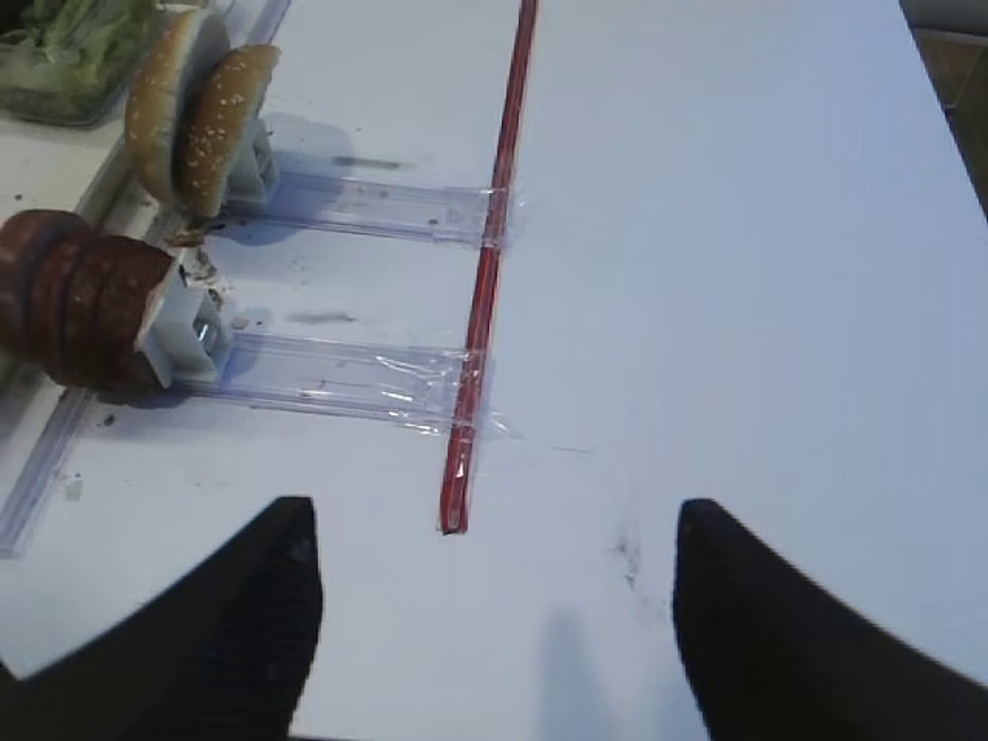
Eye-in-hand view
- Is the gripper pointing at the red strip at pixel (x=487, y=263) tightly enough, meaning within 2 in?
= yep
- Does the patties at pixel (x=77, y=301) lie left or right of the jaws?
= left
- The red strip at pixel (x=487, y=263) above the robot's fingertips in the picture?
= yep
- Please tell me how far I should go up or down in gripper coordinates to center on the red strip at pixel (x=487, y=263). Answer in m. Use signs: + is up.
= -0.03
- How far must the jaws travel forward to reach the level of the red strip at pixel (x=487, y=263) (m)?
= 0.27
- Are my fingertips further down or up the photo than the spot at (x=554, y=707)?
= up
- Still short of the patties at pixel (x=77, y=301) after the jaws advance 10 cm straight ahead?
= yep
